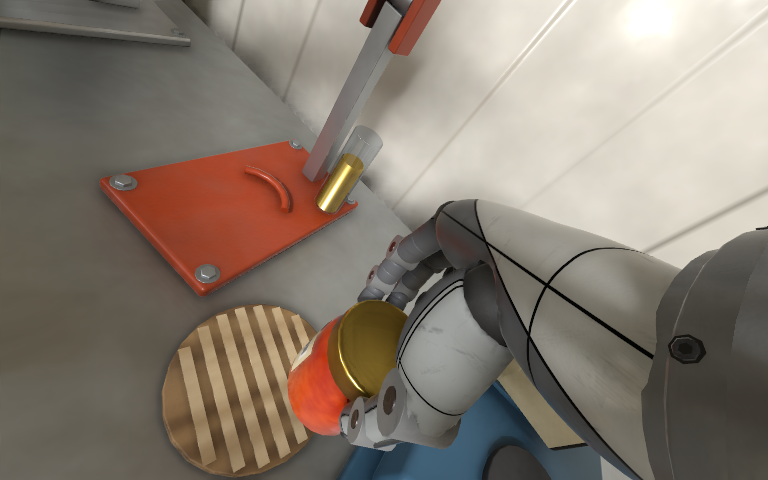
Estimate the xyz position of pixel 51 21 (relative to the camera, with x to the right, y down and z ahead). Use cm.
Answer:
(-39.7, -26.1, 35.5)

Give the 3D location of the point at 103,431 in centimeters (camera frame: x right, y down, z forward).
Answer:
(-18.7, 12.8, 19.8)

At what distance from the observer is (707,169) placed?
0.341 m

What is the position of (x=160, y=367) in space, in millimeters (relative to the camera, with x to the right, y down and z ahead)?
(-175, 100, 233)

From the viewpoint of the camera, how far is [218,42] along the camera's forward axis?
1.804 ft

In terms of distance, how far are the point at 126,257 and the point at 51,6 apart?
370 millimetres

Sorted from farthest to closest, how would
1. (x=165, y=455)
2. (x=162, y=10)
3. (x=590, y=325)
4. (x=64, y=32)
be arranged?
(x=162, y=10) > (x=64, y=32) > (x=165, y=455) > (x=590, y=325)

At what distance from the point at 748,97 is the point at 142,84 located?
700mm

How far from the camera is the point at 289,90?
57.5cm

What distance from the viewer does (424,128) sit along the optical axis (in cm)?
47.9

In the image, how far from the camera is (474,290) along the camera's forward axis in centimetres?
8.4

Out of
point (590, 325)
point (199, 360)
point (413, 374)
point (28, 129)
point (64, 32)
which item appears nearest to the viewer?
point (590, 325)

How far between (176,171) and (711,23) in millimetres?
572

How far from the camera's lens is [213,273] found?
0.909 ft

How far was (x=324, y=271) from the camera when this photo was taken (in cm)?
37.4

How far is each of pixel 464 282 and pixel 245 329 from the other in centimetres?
24.4

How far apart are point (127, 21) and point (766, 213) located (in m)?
0.851

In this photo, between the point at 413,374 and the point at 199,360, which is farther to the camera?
the point at 199,360

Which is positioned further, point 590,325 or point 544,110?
point 544,110

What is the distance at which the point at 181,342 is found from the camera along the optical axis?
0.821 ft

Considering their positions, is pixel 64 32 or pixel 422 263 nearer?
pixel 422 263

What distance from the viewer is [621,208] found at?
1.298 feet

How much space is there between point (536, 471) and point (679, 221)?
34.4 centimetres
